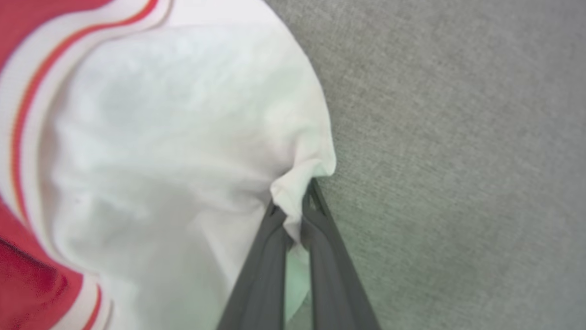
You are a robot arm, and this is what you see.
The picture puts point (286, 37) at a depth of 8.3 centimeters.
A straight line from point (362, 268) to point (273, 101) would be 7.7 centimeters long.
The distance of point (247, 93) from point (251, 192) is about 3.5 centimeters.
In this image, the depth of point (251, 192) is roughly 8.8 centimeters.
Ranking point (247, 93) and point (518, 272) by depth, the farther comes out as point (518, 272).
